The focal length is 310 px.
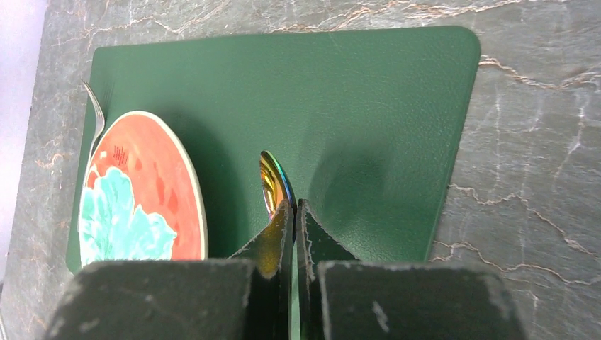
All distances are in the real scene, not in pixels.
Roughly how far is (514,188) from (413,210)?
0.042 metres

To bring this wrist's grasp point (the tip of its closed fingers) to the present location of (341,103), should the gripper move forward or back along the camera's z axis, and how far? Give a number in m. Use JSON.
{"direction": "forward", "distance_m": 0.024}

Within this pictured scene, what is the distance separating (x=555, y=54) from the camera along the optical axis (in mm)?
119

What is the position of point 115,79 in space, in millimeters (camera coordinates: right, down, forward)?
(-214, -106, 353)

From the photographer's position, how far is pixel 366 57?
16.6cm

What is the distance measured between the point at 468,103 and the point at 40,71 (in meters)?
0.698

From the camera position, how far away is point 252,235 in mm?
210

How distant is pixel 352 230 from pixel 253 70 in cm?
13.2

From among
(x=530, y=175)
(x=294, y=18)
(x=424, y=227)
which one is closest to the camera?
(x=530, y=175)

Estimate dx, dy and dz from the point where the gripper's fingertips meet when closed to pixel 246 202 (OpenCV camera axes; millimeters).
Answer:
(-35, 5, 65)

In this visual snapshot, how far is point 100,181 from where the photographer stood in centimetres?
31.4

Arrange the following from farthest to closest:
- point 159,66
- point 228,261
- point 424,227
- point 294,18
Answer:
point 159,66 → point 294,18 → point 424,227 → point 228,261

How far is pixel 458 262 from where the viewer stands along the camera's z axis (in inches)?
5.32

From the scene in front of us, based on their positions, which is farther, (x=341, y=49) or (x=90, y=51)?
(x=90, y=51)

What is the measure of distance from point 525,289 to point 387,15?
0.142 meters

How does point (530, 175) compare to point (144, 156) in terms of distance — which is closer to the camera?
point (530, 175)

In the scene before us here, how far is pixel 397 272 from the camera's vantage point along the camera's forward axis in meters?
0.033

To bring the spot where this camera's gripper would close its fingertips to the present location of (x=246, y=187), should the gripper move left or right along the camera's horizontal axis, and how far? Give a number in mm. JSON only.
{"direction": "left", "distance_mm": 35}

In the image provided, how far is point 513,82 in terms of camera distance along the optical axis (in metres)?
0.126

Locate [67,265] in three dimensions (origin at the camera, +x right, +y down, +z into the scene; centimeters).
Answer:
(-31.9, 13.0, 41.8)

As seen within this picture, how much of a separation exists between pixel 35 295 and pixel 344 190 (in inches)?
23.74

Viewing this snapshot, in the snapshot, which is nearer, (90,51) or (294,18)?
(294,18)

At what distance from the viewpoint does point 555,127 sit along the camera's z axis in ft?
0.386

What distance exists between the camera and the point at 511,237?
124 millimetres

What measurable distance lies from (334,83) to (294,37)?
47mm

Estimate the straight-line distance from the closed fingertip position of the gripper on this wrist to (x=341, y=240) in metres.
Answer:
0.039

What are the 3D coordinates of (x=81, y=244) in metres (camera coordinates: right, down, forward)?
(-0.229, 0.078, 0.320)
